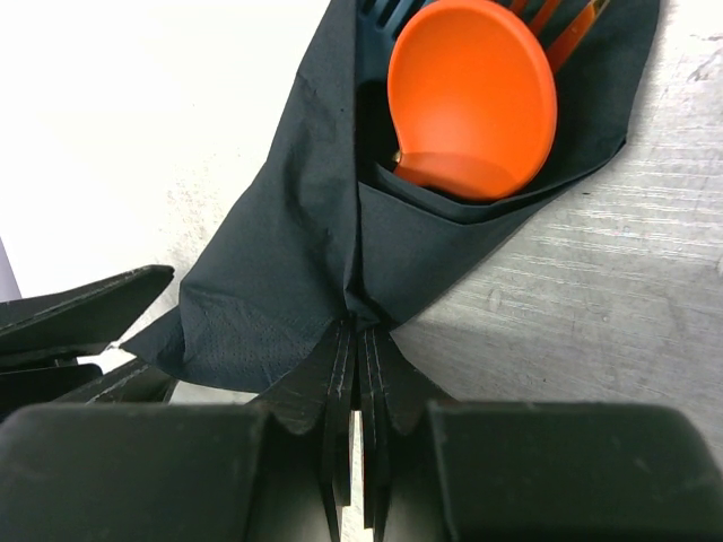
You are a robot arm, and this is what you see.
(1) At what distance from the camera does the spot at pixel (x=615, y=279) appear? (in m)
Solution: 0.097
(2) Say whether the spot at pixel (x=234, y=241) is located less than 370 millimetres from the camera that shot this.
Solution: Yes
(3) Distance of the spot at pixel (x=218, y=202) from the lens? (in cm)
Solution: 19.2
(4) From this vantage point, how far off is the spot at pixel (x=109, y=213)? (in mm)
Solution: 282
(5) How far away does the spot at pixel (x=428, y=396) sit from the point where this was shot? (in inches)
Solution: 3.2
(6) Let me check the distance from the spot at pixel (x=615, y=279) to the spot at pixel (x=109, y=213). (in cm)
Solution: 28.7
